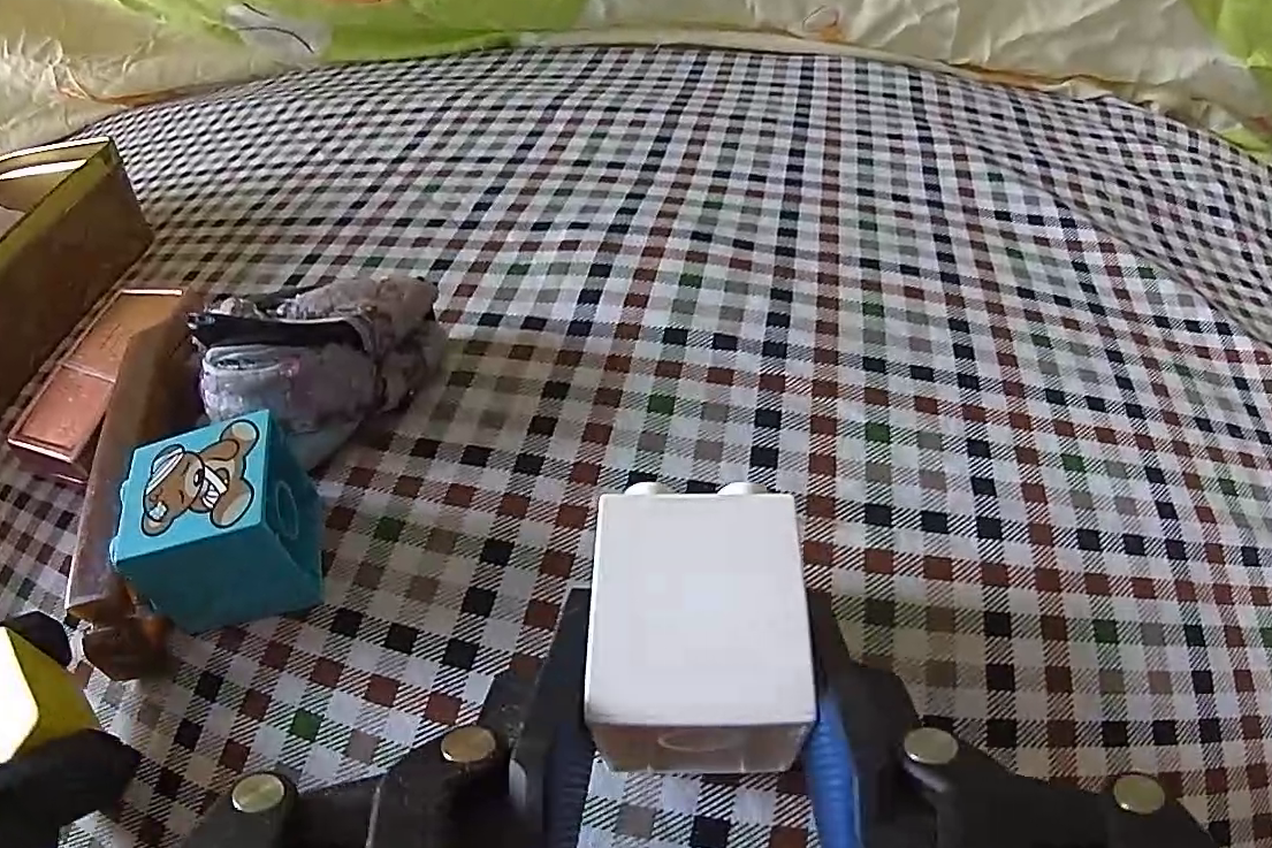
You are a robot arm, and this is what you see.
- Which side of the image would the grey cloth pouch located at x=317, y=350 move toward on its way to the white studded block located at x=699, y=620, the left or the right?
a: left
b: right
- b
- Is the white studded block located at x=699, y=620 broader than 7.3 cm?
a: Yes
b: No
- b
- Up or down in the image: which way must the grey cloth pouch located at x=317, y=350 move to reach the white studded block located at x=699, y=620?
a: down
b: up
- a
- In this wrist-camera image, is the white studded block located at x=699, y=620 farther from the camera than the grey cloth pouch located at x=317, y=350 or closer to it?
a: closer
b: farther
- a
